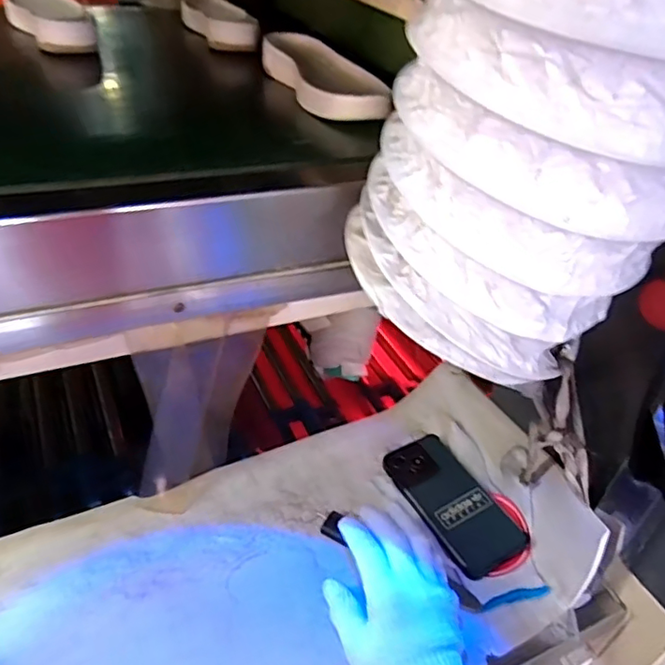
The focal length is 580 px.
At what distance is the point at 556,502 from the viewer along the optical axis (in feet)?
1.897

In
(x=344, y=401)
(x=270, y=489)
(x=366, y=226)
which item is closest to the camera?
(x=366, y=226)

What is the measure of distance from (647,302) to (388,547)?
0.299 metres

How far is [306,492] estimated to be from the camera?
0.637 meters

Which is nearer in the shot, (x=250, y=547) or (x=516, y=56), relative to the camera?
(x=516, y=56)

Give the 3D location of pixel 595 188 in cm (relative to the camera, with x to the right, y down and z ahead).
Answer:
(14.2, -7.8, 31.2)

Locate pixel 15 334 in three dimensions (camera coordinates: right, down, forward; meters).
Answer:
(-0.256, 0.002, 0.466)

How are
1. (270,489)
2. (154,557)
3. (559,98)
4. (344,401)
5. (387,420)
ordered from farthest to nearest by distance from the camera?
(344,401)
(387,420)
(270,489)
(154,557)
(559,98)

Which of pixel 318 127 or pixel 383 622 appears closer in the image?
pixel 383 622

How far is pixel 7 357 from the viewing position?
0.468 meters

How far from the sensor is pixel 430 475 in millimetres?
650

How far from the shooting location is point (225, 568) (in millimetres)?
561

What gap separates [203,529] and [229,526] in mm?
26

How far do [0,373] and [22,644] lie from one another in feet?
0.762

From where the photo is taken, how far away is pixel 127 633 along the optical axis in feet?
1.660

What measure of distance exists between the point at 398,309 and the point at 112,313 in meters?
0.241

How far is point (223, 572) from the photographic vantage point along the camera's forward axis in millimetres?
558

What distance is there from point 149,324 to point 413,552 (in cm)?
30.8

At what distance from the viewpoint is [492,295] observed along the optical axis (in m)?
0.392

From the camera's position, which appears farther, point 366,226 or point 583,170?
point 366,226

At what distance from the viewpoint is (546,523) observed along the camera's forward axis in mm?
584

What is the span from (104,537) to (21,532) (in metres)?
0.080

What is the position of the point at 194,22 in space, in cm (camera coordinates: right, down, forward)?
(-21.2, -47.5, 88.5)
